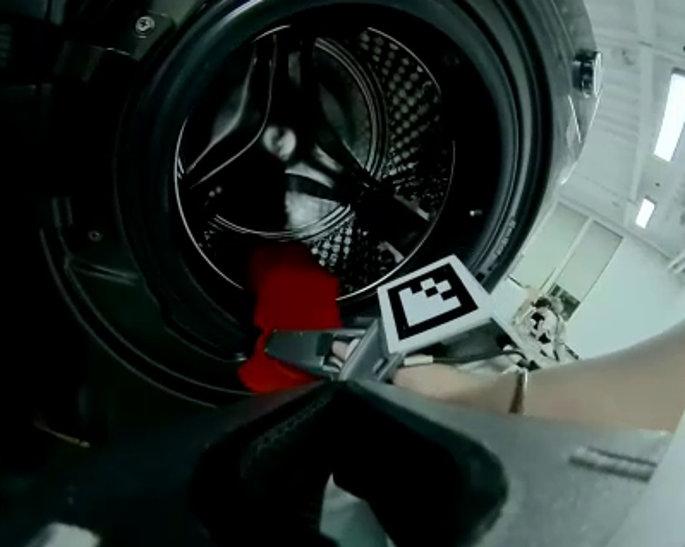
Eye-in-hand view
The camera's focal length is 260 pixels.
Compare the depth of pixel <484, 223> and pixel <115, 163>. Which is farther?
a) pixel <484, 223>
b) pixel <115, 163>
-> a
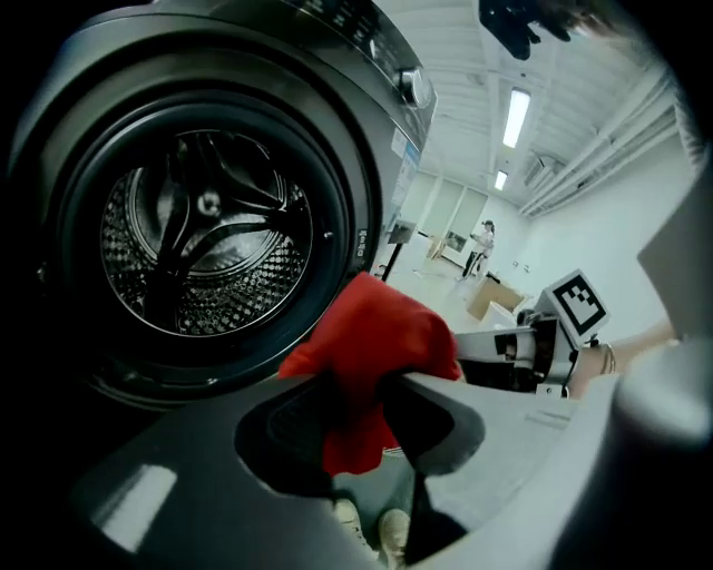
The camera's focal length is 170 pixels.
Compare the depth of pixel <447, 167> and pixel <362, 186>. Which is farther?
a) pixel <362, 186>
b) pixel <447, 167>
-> b
